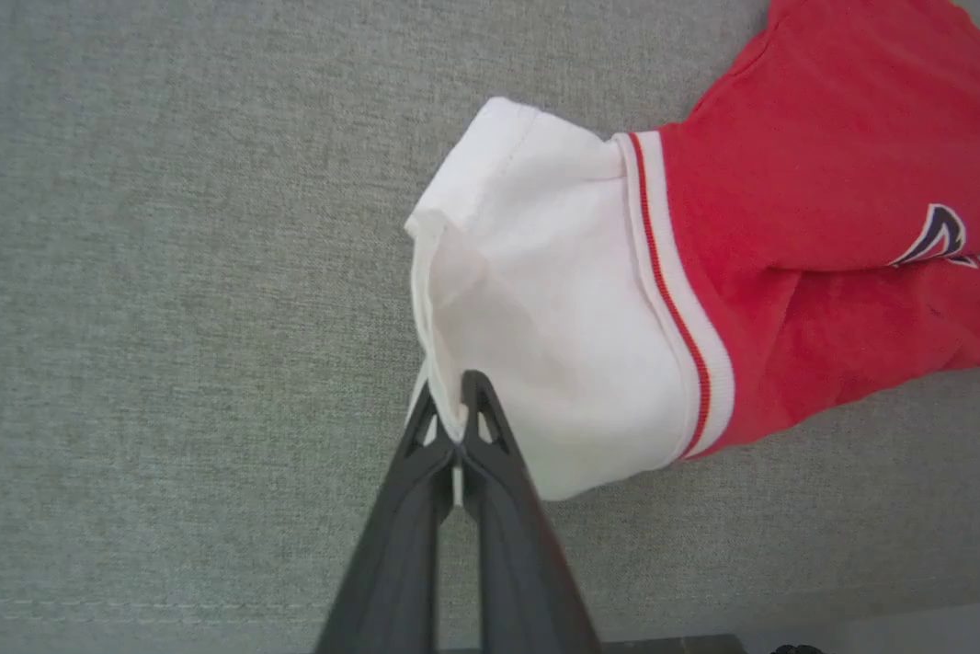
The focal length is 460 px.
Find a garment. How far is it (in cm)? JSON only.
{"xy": [695, 277], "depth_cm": 15.2}
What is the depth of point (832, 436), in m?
0.173
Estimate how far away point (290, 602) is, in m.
0.135
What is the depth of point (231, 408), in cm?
13.0
